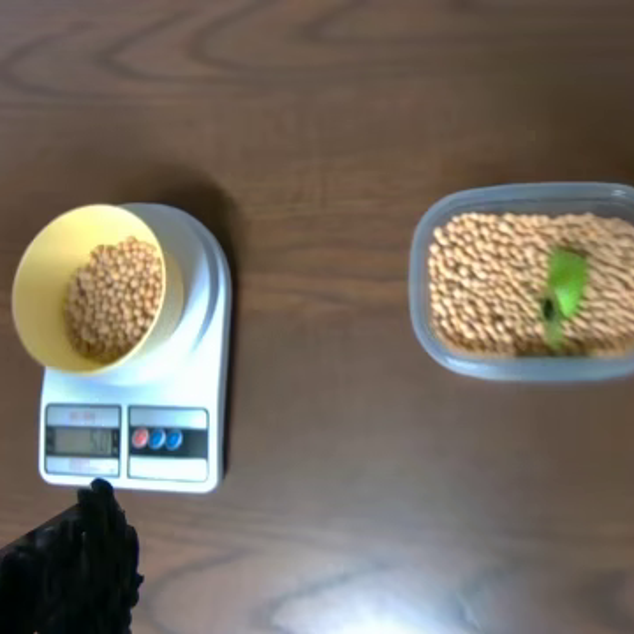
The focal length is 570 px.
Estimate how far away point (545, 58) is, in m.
0.45
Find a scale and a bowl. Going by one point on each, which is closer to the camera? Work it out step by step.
Scale: pixel (131, 421), depth: about 43.7 cm
Bowl: pixel (543, 199), depth: about 36.1 cm
Compare the depths: 36.1 < 43.7
Closer: bowl
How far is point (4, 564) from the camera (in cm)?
7.0
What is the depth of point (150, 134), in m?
0.50
